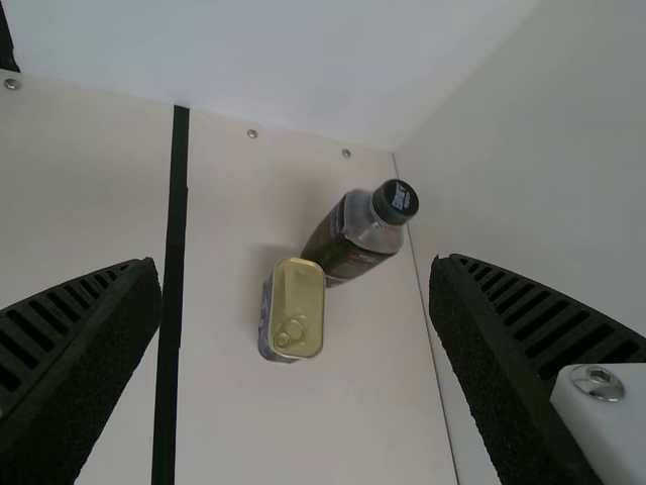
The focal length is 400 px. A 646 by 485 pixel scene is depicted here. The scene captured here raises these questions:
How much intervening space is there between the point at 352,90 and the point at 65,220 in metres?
0.354

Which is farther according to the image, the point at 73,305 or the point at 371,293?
the point at 371,293

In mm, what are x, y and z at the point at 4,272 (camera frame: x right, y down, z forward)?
(-276, 26, 339)

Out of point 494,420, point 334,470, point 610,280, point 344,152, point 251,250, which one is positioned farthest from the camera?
point 344,152

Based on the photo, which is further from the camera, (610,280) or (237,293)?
(237,293)

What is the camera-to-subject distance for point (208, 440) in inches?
13.90

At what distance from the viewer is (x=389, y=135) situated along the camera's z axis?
1.925 ft

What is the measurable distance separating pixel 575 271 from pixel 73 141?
1.681 ft

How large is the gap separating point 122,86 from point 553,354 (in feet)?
1.666

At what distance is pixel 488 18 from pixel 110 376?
487mm

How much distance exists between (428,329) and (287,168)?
10.97 inches

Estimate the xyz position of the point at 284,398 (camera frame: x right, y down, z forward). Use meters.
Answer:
(-0.040, 0.157, 0.397)

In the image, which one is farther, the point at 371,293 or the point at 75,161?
the point at 371,293

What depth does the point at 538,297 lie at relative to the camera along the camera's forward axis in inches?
3.43

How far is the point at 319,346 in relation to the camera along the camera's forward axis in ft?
1.267

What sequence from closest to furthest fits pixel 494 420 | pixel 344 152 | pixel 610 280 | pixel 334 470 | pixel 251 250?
pixel 494 420 → pixel 610 280 → pixel 334 470 → pixel 251 250 → pixel 344 152

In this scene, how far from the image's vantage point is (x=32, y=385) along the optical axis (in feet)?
0.216

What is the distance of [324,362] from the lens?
432 millimetres

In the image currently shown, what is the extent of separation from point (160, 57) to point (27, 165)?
0.173 m

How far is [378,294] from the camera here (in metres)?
0.500

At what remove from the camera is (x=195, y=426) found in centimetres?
35.3

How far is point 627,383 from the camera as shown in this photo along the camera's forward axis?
60mm

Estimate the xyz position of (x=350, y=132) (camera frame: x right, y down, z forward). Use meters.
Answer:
(0.039, -0.157, 0.573)
